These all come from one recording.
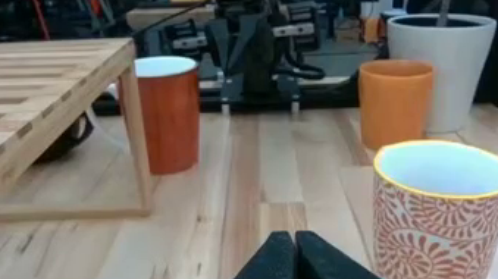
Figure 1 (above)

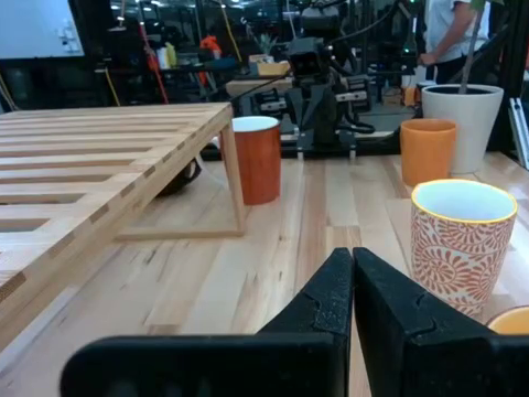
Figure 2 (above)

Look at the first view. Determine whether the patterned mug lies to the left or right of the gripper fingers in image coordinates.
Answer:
right
